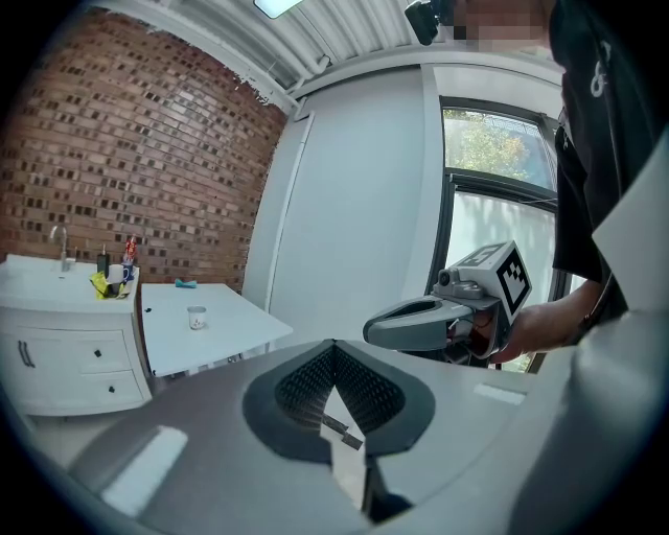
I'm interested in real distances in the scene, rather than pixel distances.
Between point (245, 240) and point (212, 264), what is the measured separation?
1.133 feet

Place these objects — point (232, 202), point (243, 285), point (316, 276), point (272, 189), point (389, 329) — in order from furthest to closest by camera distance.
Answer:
point (243, 285) > point (272, 189) > point (232, 202) > point (316, 276) > point (389, 329)

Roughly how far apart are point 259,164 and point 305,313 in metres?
1.326

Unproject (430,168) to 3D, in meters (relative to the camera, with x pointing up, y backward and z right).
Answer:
(0.465, -0.623, 0.461)

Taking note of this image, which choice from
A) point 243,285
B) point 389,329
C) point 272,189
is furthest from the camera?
point 243,285

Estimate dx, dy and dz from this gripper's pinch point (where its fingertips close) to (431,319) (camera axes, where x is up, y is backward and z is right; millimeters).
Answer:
(5, -14, 78)

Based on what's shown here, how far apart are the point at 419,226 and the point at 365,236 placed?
0.278 m

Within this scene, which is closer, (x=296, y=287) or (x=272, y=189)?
(x=296, y=287)

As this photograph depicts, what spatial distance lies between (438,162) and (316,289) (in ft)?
3.130

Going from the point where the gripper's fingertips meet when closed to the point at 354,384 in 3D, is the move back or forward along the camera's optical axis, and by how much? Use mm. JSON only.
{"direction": "back", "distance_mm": 31}

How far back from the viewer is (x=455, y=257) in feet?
2.677

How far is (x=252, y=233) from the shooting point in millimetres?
1319

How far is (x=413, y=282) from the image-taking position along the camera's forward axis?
0.643m

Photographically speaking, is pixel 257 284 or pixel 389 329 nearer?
pixel 389 329

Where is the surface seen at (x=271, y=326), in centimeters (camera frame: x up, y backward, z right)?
(-30.4, -71.9, -31.1)

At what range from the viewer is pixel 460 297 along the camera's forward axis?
5.82 inches

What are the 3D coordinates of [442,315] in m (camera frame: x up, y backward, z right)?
(-0.046, -0.125, 0.099)

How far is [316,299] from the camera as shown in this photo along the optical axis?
0.937m

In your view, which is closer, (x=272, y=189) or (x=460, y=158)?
(x=460, y=158)

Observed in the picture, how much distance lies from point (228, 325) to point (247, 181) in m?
1.154

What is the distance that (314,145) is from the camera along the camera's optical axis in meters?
1.047

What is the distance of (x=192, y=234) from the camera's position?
35.13 inches

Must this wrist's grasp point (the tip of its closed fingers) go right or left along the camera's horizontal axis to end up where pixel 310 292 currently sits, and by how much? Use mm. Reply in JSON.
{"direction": "left", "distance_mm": 152}

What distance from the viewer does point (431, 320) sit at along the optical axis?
0.123m

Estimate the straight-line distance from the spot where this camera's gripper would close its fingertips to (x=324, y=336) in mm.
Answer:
872

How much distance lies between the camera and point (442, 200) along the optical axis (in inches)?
31.46

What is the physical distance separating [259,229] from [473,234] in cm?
157.8
